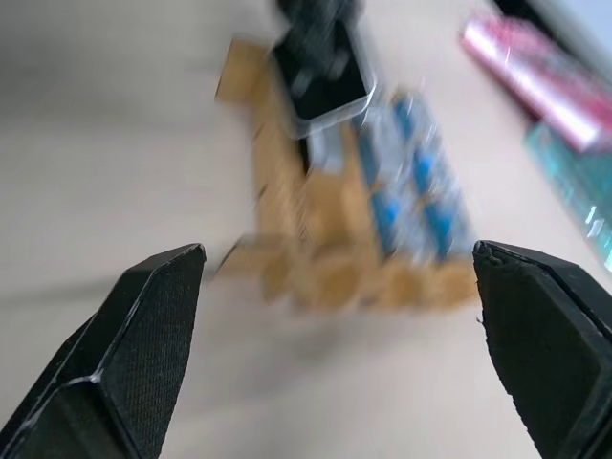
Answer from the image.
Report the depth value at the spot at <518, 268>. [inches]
about 3.1in

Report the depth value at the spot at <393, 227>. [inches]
about 9.1in

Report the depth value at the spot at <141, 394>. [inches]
about 2.6in

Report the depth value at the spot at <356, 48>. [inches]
about 8.0in

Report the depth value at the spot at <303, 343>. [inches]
about 8.5in

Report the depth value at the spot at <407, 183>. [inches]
about 10.5in

